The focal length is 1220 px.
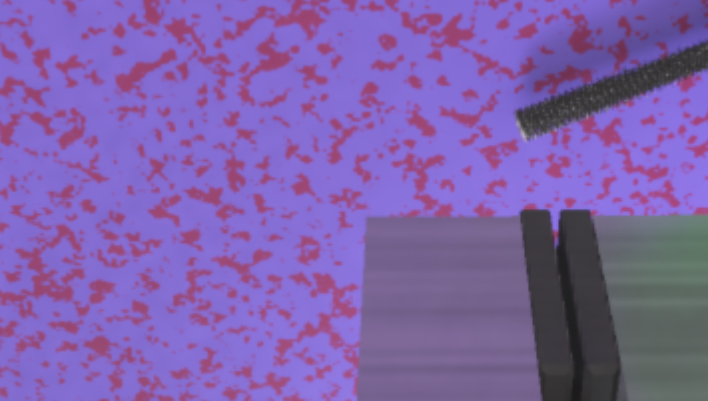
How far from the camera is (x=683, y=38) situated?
0.418 feet

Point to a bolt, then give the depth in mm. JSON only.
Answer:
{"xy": [645, 78], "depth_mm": 126}

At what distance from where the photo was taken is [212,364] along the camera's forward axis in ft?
0.52

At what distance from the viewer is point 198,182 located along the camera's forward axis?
0.464ft

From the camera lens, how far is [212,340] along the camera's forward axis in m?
0.16
